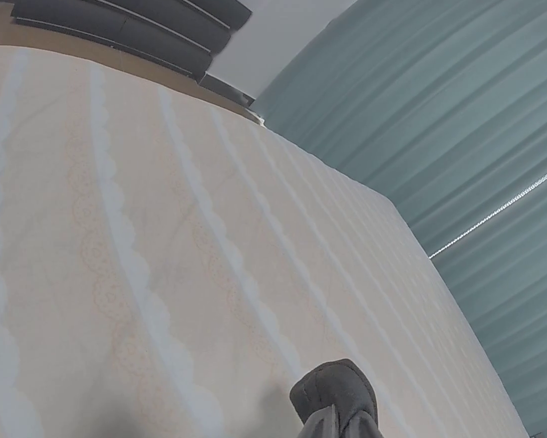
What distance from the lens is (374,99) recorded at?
146.2cm

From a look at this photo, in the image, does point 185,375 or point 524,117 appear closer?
point 185,375

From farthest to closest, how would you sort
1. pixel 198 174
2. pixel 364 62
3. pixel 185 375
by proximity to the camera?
pixel 364 62, pixel 198 174, pixel 185 375

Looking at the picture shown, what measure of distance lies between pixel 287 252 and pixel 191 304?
126 mm

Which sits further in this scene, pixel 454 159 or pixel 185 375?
pixel 454 159

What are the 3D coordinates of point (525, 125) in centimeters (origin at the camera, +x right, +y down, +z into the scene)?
(119.9, -56.5, 92.2)

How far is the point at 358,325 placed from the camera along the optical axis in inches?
9.79

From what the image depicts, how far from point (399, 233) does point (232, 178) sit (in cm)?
67.0

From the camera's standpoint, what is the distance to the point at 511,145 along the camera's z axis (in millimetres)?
962

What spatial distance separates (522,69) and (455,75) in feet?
1.240

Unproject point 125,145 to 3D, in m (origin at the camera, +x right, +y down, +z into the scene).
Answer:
(-0.119, -0.062, 0.206)

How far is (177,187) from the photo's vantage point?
0.712 feet

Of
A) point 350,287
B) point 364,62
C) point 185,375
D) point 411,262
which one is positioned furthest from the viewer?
point 364,62

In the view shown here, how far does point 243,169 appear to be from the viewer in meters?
0.314

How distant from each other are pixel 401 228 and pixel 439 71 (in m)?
1.073

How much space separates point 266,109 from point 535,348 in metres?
2.367

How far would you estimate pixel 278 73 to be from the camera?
1.951 meters

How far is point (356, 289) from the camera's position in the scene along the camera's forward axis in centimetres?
30.6

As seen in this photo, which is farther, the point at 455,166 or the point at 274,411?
the point at 455,166

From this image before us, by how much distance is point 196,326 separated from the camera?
5.66 inches

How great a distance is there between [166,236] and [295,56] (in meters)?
2.082

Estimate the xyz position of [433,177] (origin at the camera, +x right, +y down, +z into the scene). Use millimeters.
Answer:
(811, -252, 1210)

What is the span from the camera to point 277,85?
6.412 ft
